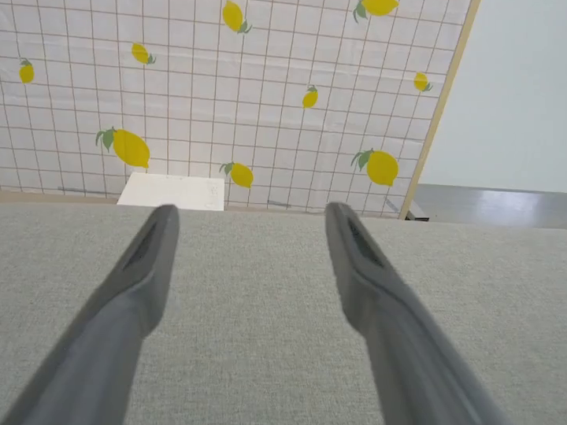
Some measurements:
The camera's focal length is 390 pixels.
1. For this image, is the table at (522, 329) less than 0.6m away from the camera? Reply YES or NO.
YES
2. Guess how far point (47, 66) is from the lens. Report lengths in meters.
~0.719m
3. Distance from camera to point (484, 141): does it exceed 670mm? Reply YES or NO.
YES
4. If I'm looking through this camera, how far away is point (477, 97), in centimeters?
~110.1cm
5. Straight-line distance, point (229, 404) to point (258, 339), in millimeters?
~50mm
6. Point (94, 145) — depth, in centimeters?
~82.5cm
